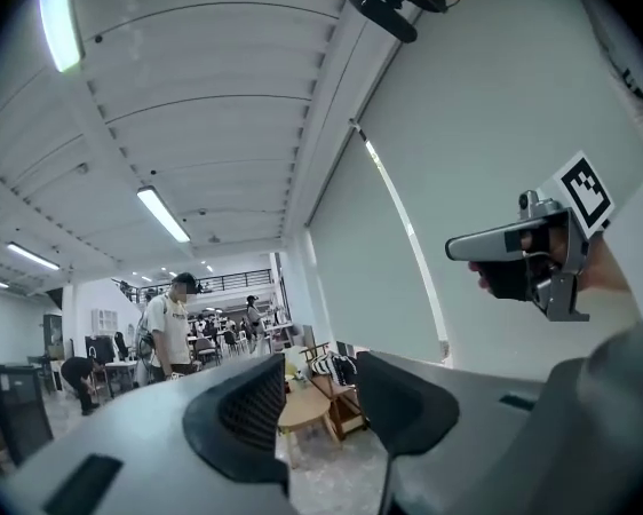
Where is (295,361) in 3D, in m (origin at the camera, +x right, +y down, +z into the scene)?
(-0.429, 1.731, 2.579)

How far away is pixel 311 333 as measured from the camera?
2625 millimetres

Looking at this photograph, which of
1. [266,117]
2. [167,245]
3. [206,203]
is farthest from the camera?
[167,245]

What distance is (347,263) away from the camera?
1762 millimetres

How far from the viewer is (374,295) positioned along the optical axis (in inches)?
53.89

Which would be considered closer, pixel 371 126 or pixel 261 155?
pixel 371 126

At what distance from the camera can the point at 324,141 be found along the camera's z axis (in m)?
1.529

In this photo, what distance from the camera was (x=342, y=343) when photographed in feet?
7.433

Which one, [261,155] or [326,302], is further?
[326,302]

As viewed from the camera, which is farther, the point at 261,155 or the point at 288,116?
the point at 261,155

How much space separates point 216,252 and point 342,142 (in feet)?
10.224

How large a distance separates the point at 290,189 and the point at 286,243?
56.34 inches

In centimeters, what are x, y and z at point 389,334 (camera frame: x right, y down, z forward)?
(53.0, 59.3, 121.1)

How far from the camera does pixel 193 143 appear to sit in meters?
1.297

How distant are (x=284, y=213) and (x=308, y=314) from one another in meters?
1.767

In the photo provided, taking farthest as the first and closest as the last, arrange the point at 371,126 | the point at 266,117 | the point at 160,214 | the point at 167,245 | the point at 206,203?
the point at 167,245, the point at 206,203, the point at 160,214, the point at 266,117, the point at 371,126

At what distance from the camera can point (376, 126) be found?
1.102 m

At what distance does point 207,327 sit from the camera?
4057mm

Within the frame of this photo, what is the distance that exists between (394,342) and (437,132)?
1382 millimetres

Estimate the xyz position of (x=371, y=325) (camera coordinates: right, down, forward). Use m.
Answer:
(0.446, 0.603, 1.437)

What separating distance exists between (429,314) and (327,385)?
1291 mm

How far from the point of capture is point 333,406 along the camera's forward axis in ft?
3.900

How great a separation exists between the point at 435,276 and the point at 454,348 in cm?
41.5
